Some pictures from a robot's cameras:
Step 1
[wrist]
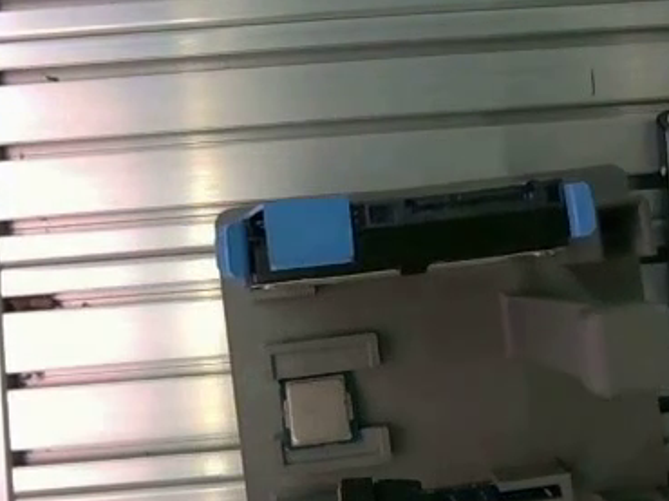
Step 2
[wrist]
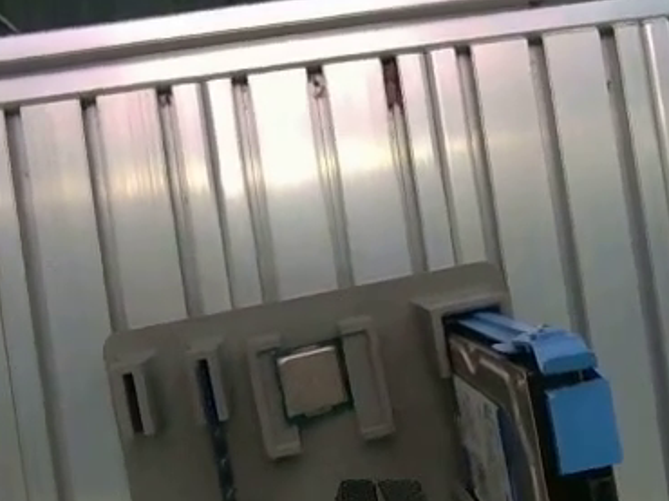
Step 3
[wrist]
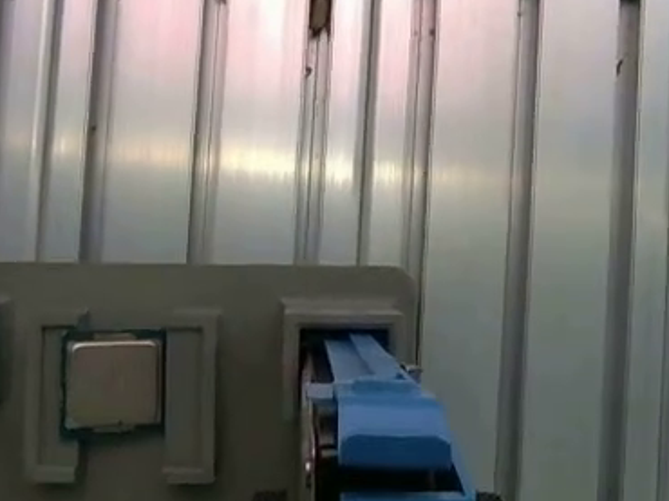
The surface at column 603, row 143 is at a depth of eleven inches.
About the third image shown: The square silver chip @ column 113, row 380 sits ten inches from the camera.
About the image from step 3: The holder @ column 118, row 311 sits ten inches from the camera.
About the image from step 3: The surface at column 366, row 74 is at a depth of eleven inches.
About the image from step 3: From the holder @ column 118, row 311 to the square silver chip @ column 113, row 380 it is one inch.
